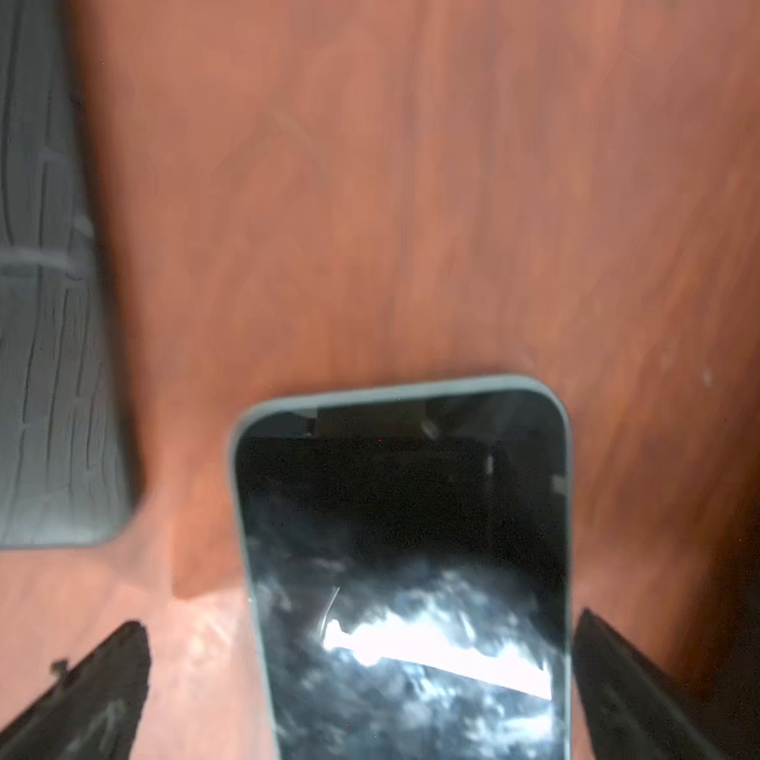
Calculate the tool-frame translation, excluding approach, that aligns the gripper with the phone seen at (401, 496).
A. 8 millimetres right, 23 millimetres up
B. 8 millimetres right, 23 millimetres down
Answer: A. 8 millimetres right, 23 millimetres up
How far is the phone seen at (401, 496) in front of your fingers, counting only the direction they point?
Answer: 15 millimetres.
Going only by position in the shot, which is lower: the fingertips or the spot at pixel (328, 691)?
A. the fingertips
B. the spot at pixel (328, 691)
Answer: B. the spot at pixel (328, 691)
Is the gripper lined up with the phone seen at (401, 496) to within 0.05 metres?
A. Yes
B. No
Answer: A. Yes
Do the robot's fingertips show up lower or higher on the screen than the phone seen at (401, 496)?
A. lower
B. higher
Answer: A. lower
